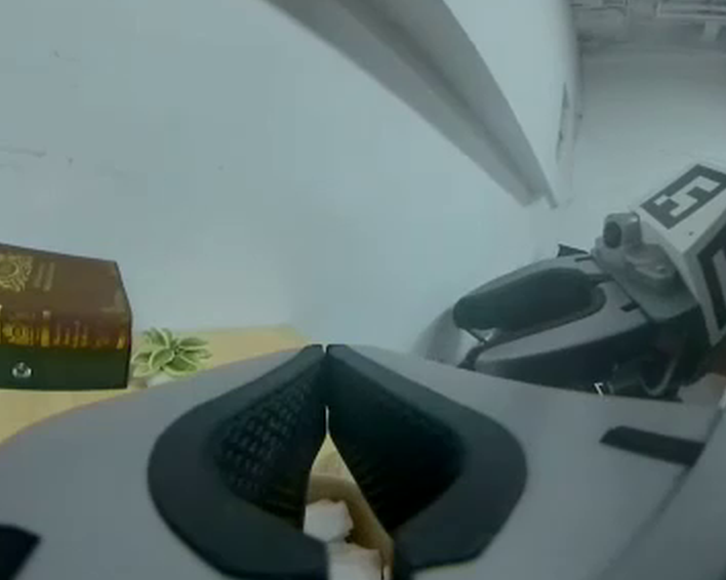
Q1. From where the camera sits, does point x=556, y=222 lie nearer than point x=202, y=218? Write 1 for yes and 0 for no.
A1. 0

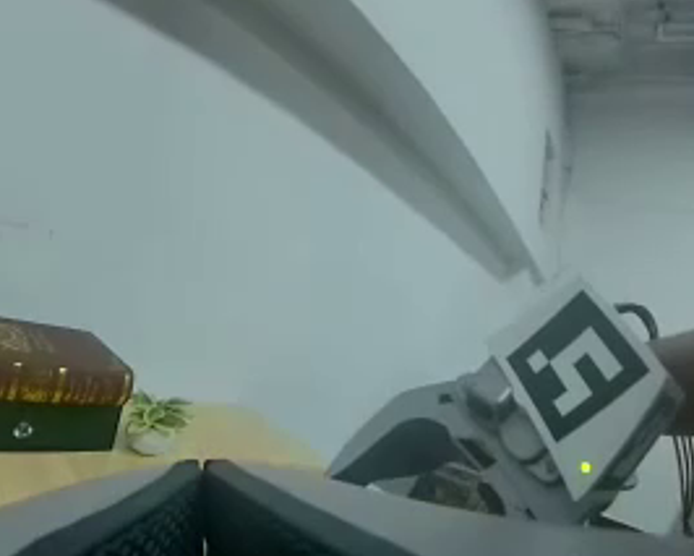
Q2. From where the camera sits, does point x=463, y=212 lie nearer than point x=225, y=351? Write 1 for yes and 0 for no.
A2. 0

